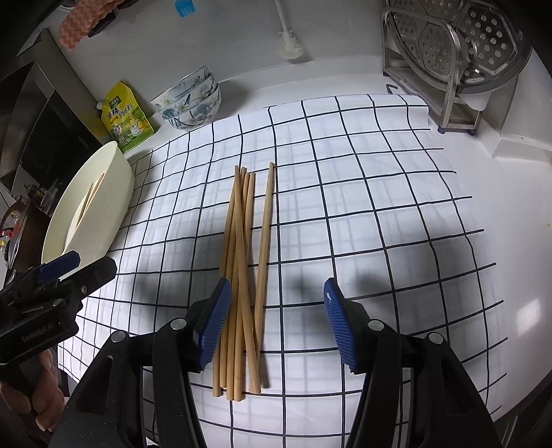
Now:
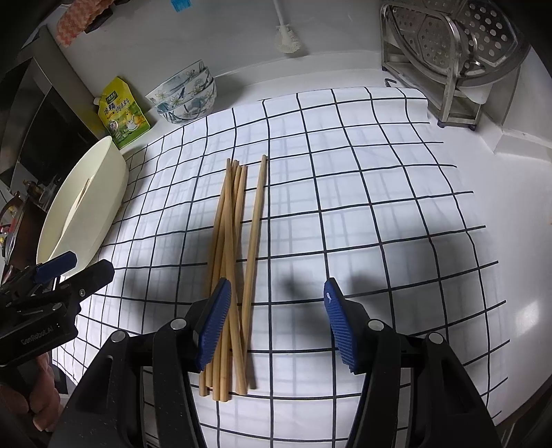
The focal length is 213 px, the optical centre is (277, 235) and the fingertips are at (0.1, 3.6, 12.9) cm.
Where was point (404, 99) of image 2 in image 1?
[405, 106]
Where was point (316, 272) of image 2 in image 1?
[324, 276]
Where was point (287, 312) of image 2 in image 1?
[297, 314]
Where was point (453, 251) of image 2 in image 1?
[453, 254]
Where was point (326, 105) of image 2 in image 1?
[331, 112]
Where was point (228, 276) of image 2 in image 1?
[241, 281]
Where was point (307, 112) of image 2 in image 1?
[312, 120]
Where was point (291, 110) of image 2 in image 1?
[296, 118]
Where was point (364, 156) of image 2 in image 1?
[368, 164]
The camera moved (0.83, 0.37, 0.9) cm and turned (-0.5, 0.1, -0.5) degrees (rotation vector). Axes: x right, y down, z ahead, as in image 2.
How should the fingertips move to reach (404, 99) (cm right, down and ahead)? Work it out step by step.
In image 1: (405, 106)
Lens distortion: too large to triangulate
Depth by eye ≈ 19.2 cm
Right of the camera ≈ 16.1 cm
Down from the camera ≈ -17.2 cm
From the fingertips = (right, down, depth) - fingertips = (16.1, -17.2, 19.2) - (0.1, 3.6, 12.9) = (16.0, -20.8, 6.3) cm
Would closing now pinch that exact spot? no
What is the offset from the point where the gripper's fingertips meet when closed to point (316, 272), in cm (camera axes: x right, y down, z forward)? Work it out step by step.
In image 1: (324, 276)
Lens distortion: small
Corrected for the turn = (324, 276) rotated by (0.5, -0.1, 0.5) degrees = (323, 274)
Parallax in x = 323 - 316 = 7 px, too small to triangulate
Depth by eye ≈ 16.4 cm
Right of the camera ≈ 3.1 cm
Down from the camera ≈ 3.0 cm
From the fingertips = (right, down, depth) - fingertips = (3.1, 3.0, 16.4) - (0.1, 3.6, 12.9) = (3.0, -0.6, 3.5) cm
Would closing now pinch that exact spot? no
